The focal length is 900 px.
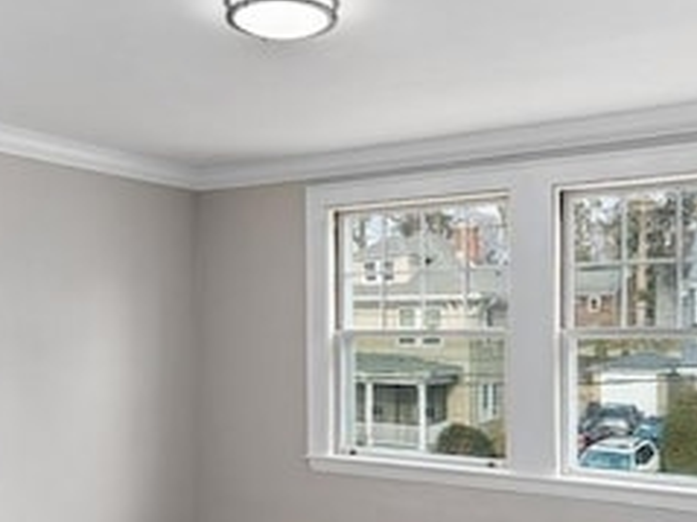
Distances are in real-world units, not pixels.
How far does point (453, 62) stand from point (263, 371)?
7.98 feet

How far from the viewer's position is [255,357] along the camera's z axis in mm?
5118

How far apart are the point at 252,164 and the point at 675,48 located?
2532mm

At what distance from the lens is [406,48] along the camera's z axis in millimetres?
3055

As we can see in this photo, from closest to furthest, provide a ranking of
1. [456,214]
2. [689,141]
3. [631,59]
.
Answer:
[631,59], [689,141], [456,214]

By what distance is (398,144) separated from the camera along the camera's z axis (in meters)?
4.55

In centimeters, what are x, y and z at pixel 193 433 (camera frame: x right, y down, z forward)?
(-93, 104, 525)

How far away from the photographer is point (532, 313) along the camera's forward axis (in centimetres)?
428

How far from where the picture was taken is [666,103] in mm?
3816

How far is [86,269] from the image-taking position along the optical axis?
4.58m

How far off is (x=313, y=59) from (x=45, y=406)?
2.26 metres

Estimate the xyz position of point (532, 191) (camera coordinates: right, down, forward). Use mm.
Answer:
(863, -314, 4308)

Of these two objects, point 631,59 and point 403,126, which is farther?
point 403,126

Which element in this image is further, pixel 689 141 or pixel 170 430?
pixel 170 430

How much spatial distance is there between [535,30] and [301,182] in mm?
2280

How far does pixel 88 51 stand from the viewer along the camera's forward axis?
307cm

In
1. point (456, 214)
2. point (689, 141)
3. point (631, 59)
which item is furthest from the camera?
point (456, 214)

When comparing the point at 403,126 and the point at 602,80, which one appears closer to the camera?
the point at 602,80

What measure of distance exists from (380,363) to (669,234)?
165cm

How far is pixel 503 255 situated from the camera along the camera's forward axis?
14.8 ft

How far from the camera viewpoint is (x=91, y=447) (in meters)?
4.56

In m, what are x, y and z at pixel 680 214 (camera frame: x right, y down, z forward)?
(1.46, -0.19, 4.01)

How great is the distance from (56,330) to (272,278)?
124 centimetres
